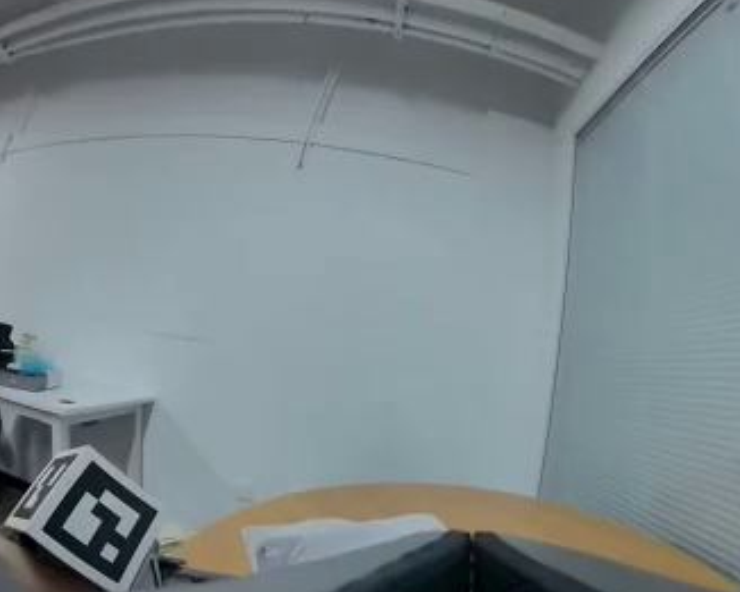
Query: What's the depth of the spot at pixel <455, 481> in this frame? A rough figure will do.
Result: Around 5 feet.
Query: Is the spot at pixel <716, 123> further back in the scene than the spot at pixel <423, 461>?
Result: No
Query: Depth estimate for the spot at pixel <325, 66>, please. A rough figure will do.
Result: 7 feet or so.
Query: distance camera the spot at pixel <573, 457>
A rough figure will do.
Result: That's 3 feet.
